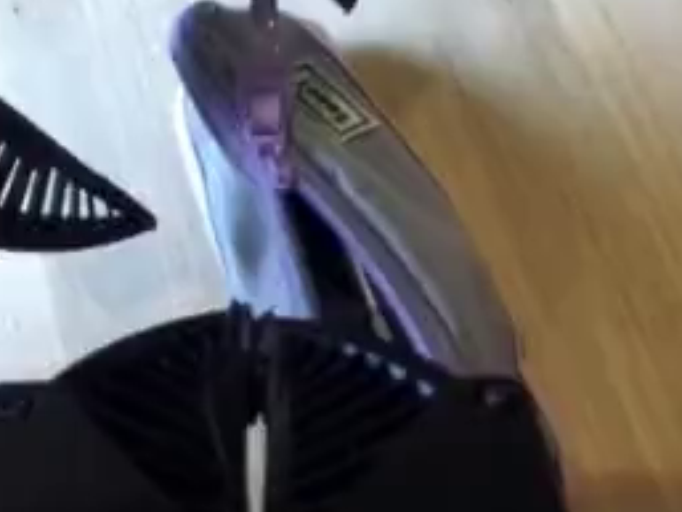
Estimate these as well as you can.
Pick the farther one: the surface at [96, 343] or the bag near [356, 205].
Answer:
surface at [96, 343]
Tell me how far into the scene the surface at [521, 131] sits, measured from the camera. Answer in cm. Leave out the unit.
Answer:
38.3
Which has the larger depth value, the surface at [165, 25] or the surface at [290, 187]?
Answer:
surface at [165, 25]
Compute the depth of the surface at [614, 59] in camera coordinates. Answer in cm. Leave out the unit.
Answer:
38.4
